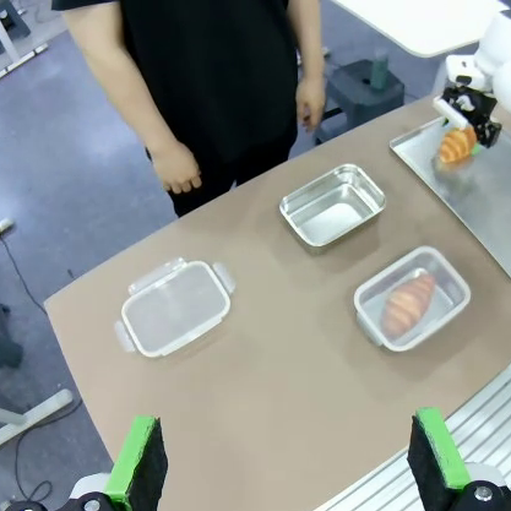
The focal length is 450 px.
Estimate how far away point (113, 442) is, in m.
0.704
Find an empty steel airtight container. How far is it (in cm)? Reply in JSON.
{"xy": [333, 206], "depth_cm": 87.7}
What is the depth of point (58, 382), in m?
1.618
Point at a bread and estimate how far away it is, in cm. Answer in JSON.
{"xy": [454, 147], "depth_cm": 88.7}
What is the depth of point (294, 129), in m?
1.029
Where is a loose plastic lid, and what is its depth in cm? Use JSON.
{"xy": [175, 321], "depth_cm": 78.0}
